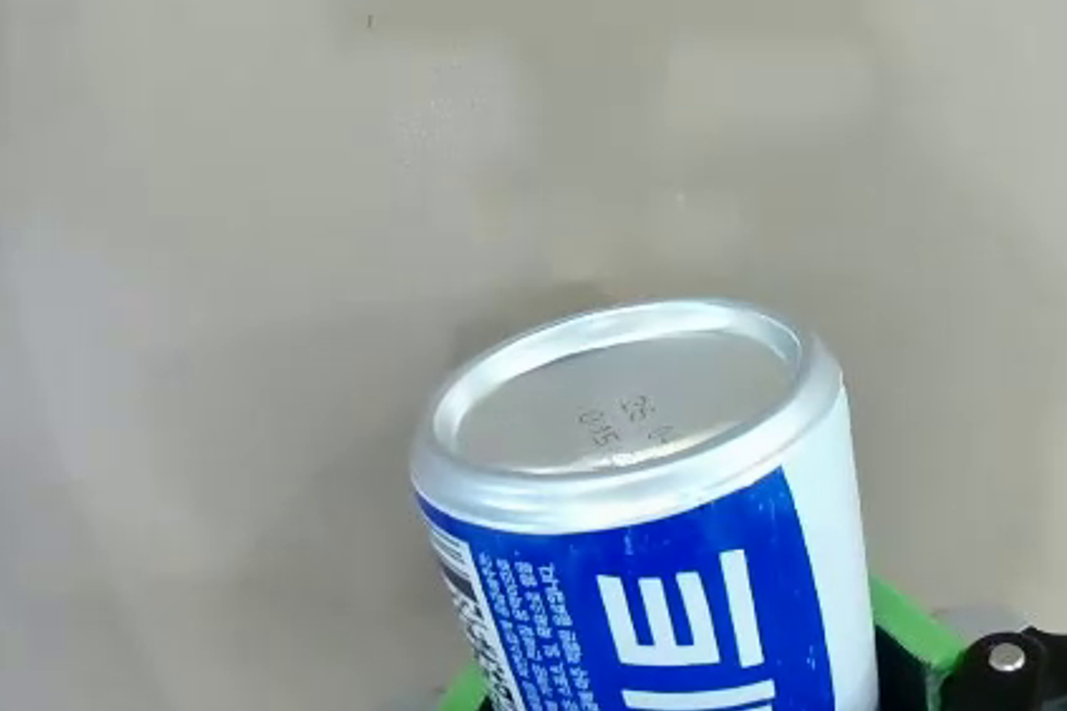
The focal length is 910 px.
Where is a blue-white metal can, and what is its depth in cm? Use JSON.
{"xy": [636, 480], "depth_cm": 8.6}
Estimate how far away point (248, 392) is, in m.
0.133
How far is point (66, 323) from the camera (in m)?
0.126
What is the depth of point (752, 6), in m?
0.129
